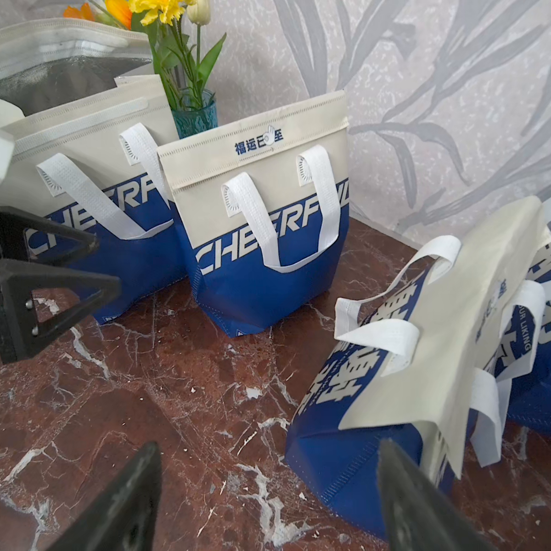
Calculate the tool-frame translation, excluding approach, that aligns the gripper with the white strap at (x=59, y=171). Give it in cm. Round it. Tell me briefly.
You'd move 21 cm left and 4 cm up.
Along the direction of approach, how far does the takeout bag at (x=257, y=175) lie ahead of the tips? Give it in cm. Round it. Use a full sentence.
Moving straight along its axis, the tool tip reaches the level of the takeout bag at (x=257, y=175) after 23 cm.
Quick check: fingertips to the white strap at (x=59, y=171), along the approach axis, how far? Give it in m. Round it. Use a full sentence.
In the pointing direction, the distance still to close between the jaws and the white strap at (x=59, y=171) is 0.26 m.
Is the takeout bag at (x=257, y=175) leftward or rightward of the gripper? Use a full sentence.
Compared with the jaws, the takeout bag at (x=257, y=175) is off to the left.
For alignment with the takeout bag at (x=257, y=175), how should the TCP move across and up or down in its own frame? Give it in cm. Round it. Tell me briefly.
Shift 1 cm left and 4 cm up.
